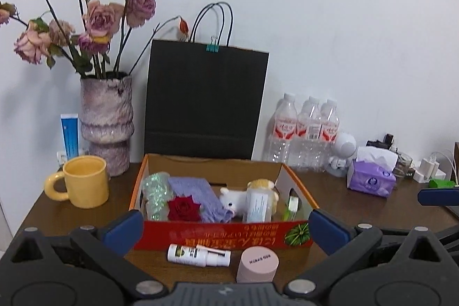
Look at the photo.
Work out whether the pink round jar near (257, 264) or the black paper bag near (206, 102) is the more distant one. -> The black paper bag
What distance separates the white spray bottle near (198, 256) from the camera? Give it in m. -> Roughly 0.38 m
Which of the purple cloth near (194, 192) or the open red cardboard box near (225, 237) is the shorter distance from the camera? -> The open red cardboard box
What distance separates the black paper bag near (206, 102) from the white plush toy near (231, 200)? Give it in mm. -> Roughly 218 mm
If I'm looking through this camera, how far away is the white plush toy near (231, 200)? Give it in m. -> Roughly 0.50 m
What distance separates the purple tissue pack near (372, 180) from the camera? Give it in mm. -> Roughly 661 mm
